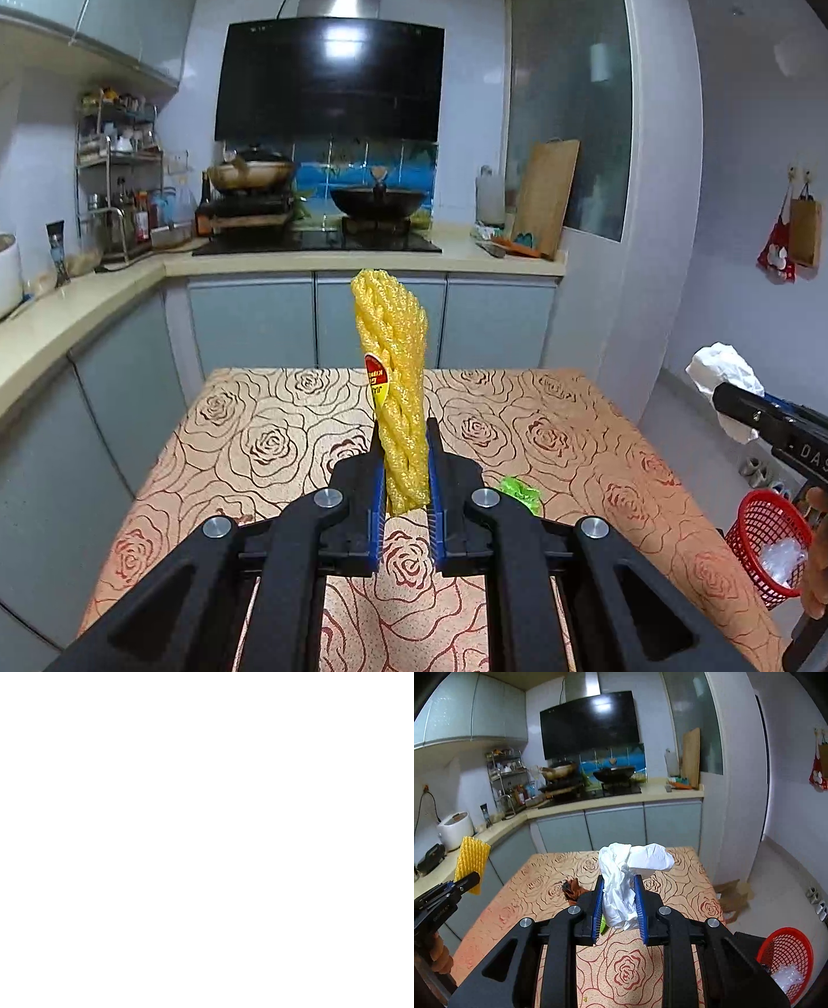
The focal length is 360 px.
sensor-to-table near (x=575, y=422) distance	47 cm
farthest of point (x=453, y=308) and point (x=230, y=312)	point (x=453, y=308)
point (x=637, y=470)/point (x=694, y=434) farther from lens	point (x=694, y=434)
